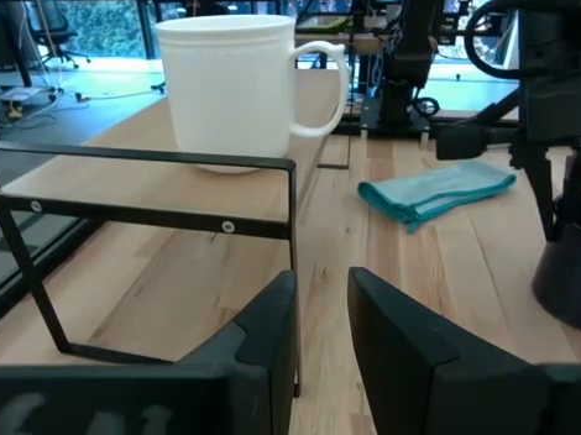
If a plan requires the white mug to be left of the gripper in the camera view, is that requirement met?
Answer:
yes
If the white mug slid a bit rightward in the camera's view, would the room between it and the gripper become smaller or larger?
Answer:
smaller
